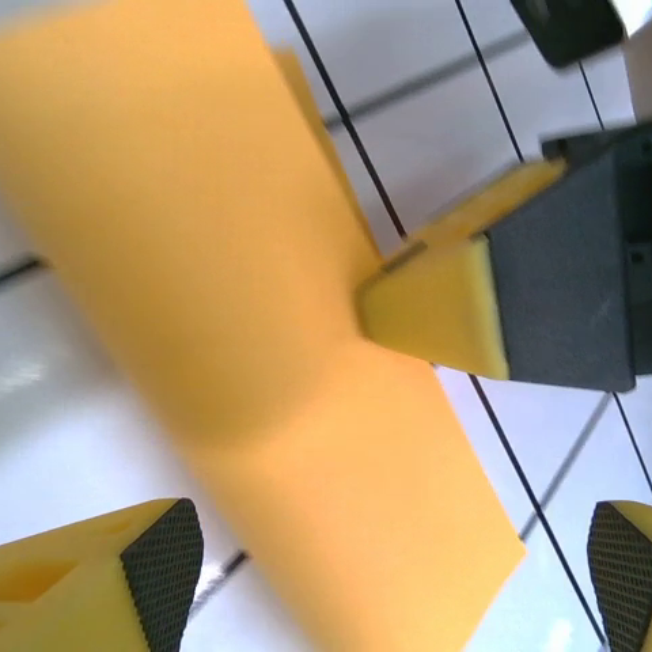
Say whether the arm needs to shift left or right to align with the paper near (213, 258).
left
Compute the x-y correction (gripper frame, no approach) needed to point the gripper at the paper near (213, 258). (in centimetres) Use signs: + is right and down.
(-4.2, -3.1)
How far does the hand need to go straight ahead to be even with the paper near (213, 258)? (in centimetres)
5.0
